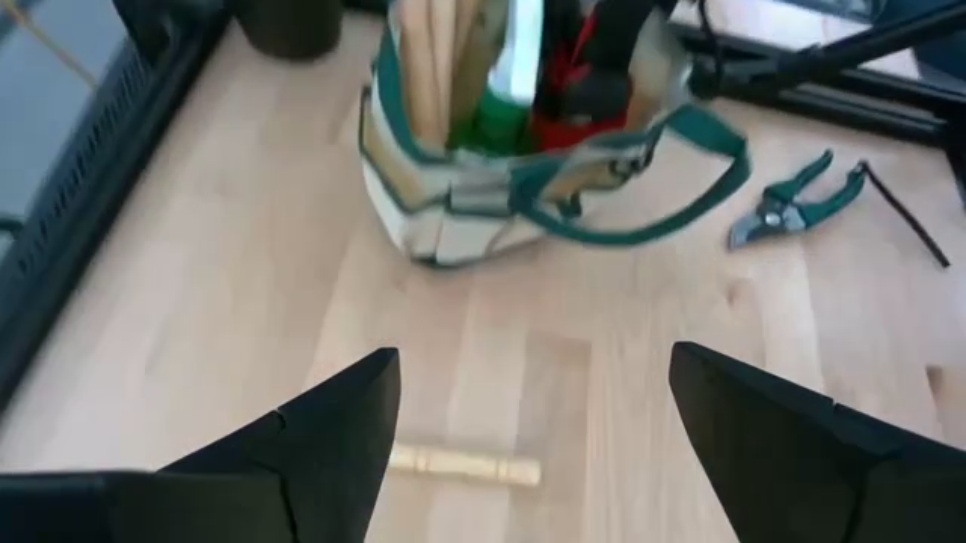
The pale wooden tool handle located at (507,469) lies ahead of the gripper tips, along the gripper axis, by 0.153 m.
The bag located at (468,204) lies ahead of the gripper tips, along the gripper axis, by 0.175 m.
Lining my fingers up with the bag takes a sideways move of 0.021 m to the left.
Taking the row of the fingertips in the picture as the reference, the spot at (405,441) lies below it.
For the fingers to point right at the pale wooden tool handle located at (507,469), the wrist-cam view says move down.
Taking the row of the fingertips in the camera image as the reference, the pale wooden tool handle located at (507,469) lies below it.
